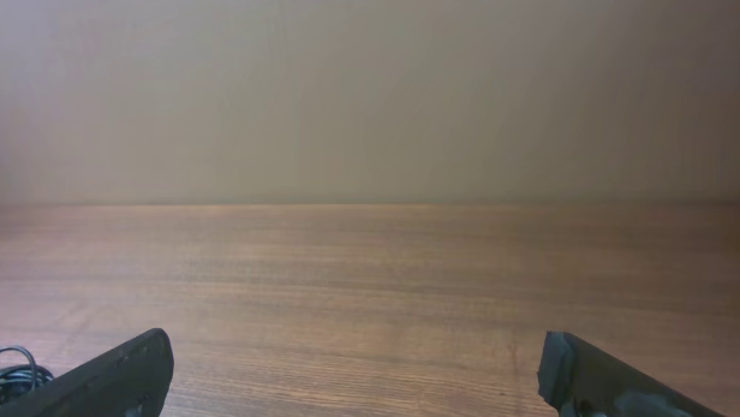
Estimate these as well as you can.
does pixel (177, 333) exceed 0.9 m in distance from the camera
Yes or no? no
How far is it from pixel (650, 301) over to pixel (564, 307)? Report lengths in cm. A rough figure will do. About 8 cm, straight-line.
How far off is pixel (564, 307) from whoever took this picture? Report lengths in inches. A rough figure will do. Somewhere near 15 in.
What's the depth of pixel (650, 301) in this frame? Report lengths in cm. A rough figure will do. Looks like 38 cm.
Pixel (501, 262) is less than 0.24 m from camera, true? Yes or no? no
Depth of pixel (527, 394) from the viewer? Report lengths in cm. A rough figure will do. Estimated at 30 cm.
